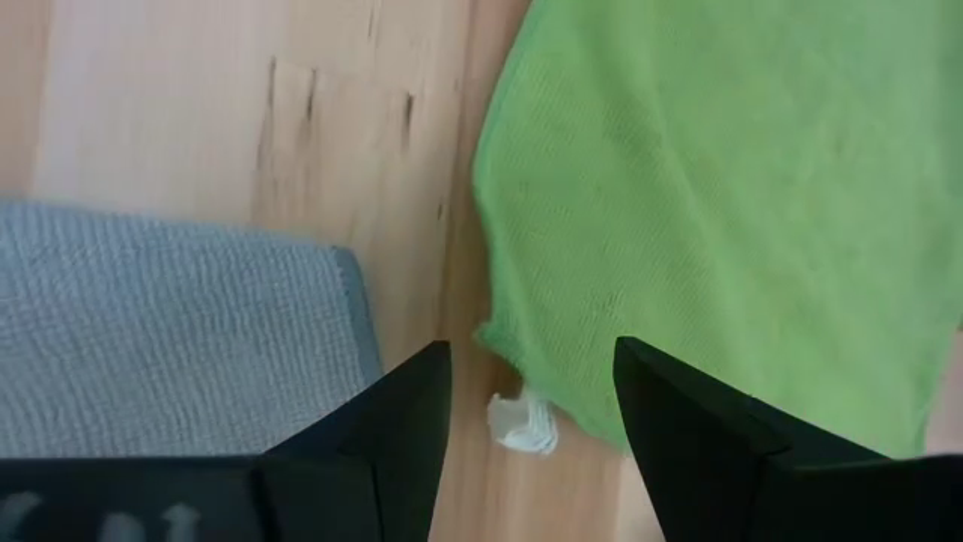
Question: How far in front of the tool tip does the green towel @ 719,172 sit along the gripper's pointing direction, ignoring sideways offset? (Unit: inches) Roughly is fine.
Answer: Looks like 4 in.

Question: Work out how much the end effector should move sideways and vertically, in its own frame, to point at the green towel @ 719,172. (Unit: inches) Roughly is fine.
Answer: It's 3 in to the right and 1 in up in the gripper's frame.

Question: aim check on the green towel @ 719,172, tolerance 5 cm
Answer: no

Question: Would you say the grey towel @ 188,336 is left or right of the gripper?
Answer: I'm going with left.

